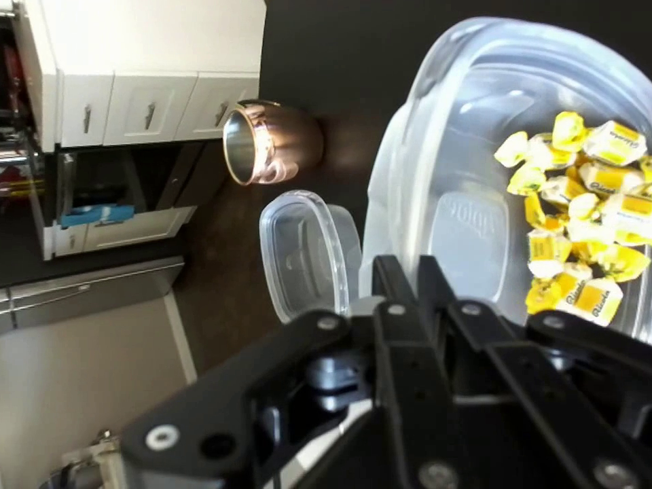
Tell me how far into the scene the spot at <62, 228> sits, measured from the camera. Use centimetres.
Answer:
280.5 cm, roughly.
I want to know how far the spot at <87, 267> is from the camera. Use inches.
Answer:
Roughly 135.9 in from the viewpoint.
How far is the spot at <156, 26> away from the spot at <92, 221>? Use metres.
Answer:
I get 1.479 m.
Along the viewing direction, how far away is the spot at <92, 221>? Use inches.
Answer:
Somewhere near 112.6 in.
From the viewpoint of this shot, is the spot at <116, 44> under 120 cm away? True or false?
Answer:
False.
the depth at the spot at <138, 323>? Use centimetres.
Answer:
About 422.0 cm from the camera.
